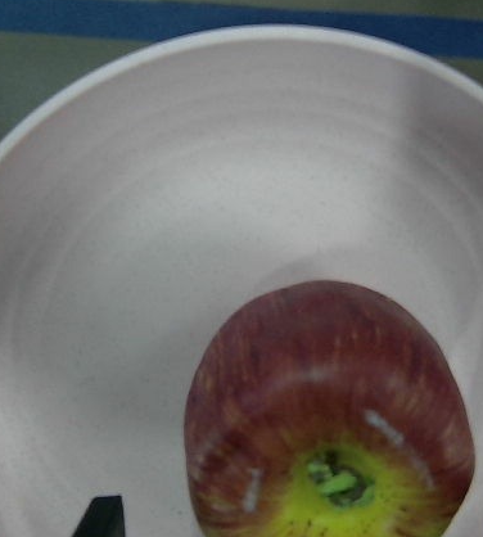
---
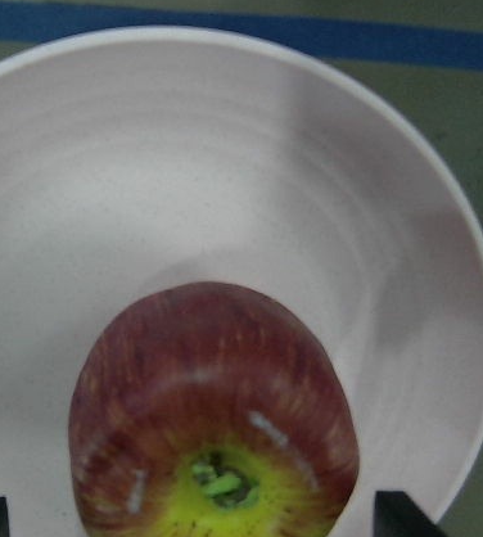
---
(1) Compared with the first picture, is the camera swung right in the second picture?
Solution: Yes
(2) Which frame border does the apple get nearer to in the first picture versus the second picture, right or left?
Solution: Right
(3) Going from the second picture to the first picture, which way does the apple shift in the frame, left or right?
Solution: Right
